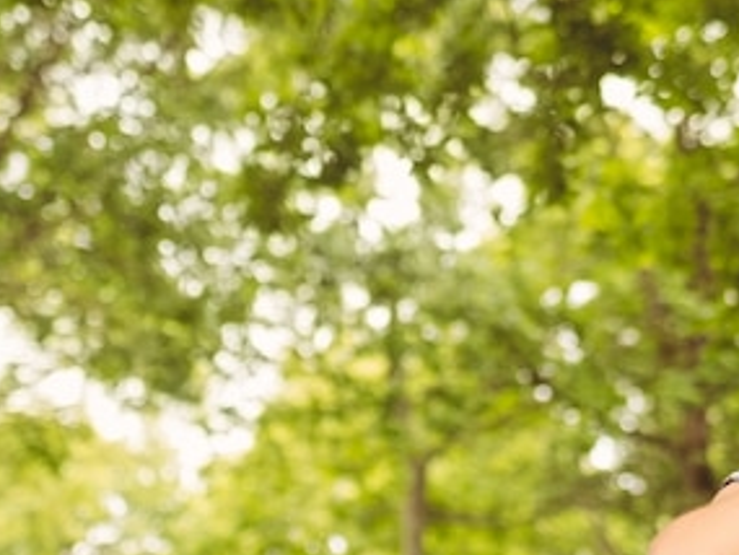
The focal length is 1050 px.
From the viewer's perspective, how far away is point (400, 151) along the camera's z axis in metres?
7.96

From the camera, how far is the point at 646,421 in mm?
19951

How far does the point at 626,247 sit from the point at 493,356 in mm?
8828

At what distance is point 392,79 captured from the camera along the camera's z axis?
806 cm

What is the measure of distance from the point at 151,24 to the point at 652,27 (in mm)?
6433

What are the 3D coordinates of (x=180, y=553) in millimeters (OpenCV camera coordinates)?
(-6142, 8966, 34172)

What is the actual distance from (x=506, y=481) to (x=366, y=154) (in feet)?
54.3

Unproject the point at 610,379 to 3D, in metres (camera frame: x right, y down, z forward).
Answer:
(4.21, 1.79, 18.32)

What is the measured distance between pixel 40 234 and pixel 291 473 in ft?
48.4

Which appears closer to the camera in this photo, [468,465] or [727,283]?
[727,283]

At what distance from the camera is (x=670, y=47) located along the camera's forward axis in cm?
733

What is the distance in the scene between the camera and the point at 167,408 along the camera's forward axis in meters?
19.5

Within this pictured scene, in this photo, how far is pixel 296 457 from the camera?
29.8 m

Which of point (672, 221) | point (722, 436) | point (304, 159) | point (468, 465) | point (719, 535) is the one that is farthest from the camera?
point (468, 465)

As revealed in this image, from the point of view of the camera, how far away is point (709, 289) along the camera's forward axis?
1552 centimetres

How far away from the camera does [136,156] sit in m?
15.9

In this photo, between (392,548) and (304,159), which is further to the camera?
(392,548)

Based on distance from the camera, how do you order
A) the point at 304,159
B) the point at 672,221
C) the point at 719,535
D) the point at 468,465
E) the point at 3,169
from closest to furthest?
the point at 719,535
the point at 304,159
the point at 672,221
the point at 3,169
the point at 468,465

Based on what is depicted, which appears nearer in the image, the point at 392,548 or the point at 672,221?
the point at 672,221

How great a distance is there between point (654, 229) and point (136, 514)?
31.7 meters

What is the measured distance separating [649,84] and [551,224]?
41.8 ft

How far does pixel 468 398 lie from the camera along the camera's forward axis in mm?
19429

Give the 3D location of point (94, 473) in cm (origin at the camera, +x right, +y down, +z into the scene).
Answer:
(-989, 705, 3793)
